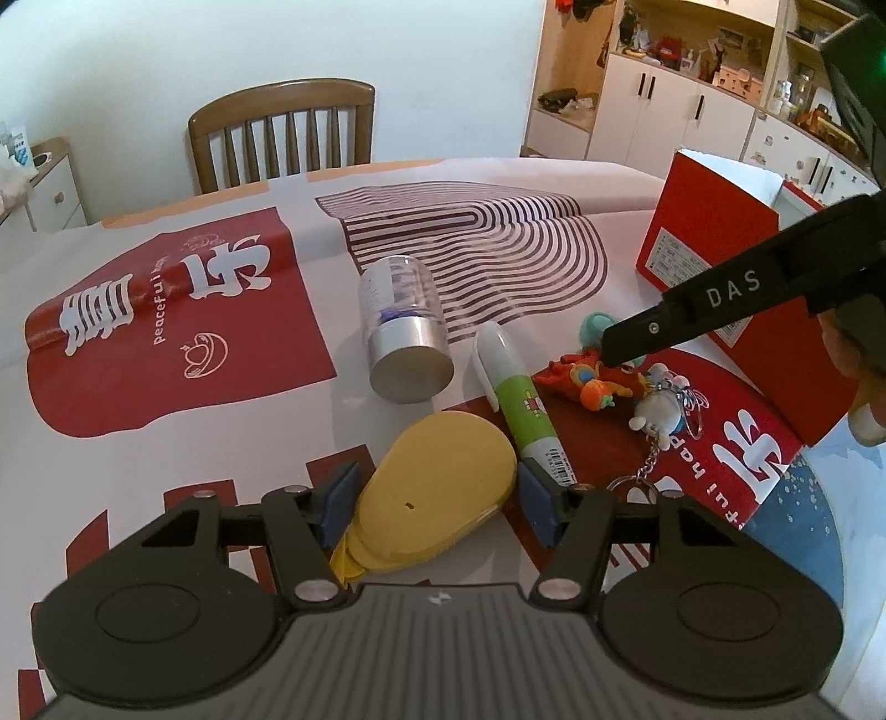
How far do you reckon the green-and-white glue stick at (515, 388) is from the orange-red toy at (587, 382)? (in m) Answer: 0.036 m.
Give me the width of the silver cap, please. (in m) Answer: 0.035 m.
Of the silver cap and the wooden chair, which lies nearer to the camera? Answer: The silver cap.
